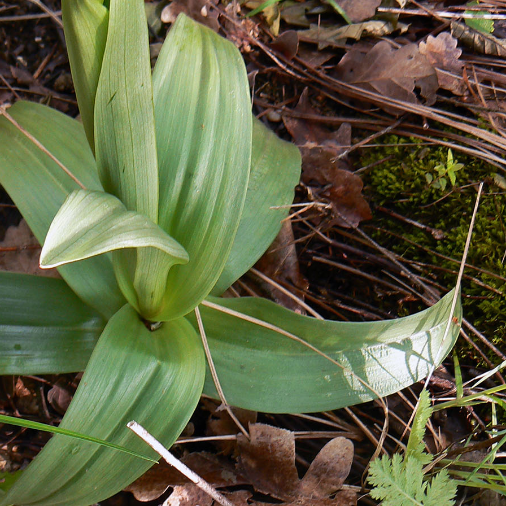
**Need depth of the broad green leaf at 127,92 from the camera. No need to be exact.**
About 0.25 metres.

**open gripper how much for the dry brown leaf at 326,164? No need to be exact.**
About 0.03 metres.

